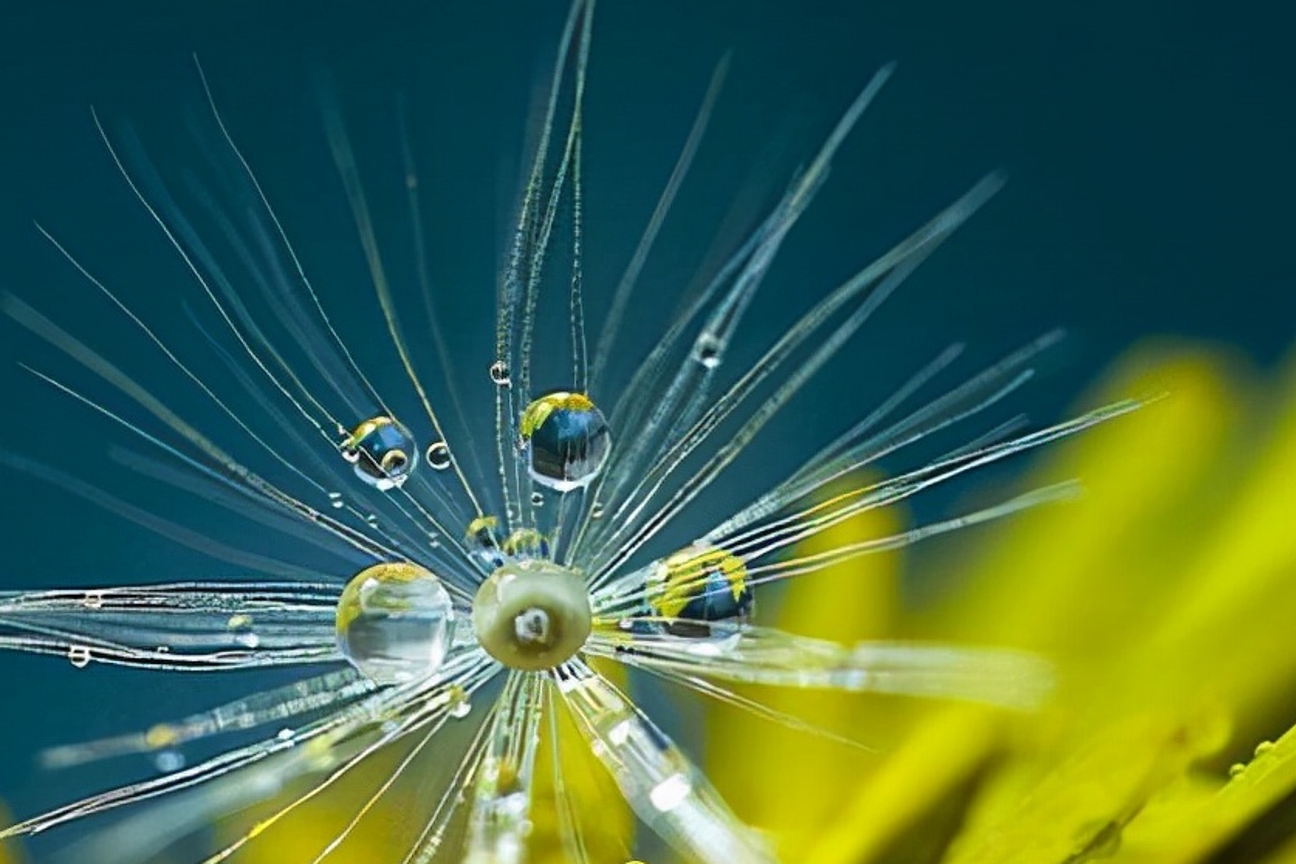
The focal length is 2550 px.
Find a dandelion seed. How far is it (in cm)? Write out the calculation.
Pixel: (486, 573)
Edges: (2, 832), (993, 188)
Size in pixels = √((993 - 2)² + (832 - 188)²) = 1182 px
Physical size ≈ 1.2 cm
Distance = focal length · physical size / size in pixels = 2550 · 1.2 / 1182 = 2.6 cm
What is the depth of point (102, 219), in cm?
2.8
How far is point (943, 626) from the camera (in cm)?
3.1
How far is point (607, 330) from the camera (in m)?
0.027
